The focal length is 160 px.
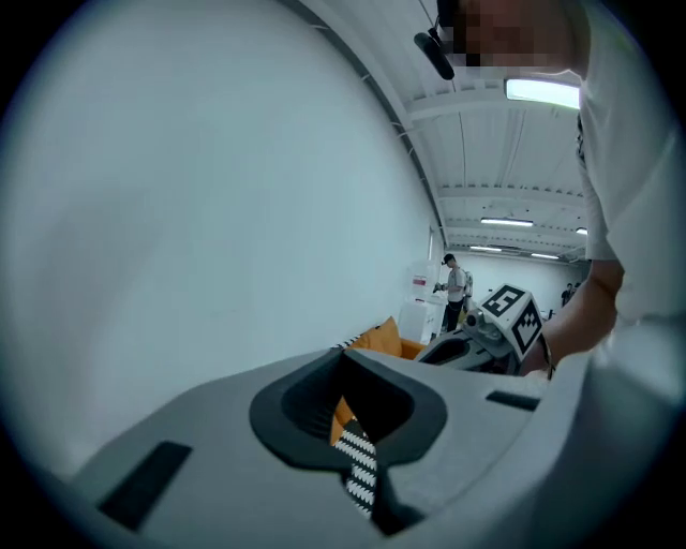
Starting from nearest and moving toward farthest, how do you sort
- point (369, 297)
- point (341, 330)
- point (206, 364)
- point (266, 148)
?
point (206, 364)
point (266, 148)
point (341, 330)
point (369, 297)

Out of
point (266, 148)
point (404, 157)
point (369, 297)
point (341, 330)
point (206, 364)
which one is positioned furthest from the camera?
point (404, 157)

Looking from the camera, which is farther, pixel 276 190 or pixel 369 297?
pixel 369 297

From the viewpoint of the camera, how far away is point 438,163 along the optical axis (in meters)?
2.062

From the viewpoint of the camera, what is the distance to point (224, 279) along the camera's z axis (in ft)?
1.537

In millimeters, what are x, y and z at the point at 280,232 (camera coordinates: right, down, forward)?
(-257, -162, 620)

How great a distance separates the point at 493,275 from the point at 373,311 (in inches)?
222.46

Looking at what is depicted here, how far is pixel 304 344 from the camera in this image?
731 millimetres

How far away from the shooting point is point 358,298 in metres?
1.083

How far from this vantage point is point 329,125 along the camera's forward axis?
2.497 feet

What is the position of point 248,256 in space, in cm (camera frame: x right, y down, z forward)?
(-34.1, -5.5, 52.7)

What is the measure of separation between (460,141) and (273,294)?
106.68 inches

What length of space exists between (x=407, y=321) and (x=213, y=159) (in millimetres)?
2200

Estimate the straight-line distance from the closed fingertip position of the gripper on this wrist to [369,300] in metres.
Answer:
1.118

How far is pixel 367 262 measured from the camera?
114.7 cm

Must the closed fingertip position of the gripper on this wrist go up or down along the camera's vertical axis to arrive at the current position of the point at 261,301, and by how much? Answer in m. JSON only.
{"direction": "down", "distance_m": 0.061}

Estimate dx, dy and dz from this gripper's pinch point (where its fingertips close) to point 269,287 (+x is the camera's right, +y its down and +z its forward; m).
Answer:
(-0.299, 0.009, 0.489)

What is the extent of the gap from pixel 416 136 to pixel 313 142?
162.5 cm

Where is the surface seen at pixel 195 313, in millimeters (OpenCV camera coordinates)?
(-466, 131, 395)

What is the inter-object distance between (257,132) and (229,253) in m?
0.495

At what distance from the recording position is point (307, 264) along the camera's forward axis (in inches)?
29.05

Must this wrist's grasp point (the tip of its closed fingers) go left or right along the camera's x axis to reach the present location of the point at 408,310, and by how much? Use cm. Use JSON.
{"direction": "right", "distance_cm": 81.4}

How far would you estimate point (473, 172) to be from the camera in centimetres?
196.1

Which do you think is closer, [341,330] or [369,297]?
[341,330]

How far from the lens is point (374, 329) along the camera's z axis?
1155 millimetres

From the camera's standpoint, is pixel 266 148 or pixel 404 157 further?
pixel 404 157

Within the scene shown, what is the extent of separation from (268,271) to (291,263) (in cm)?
10.8
